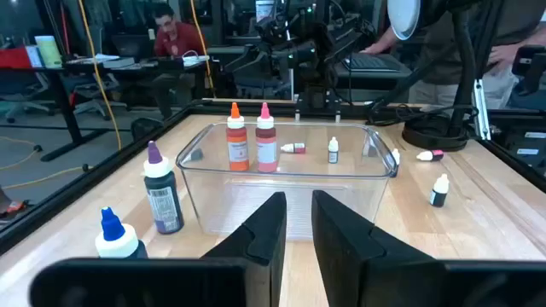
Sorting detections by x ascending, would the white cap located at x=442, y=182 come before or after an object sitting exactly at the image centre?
After.
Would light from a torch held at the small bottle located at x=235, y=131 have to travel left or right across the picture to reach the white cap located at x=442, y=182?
Right.
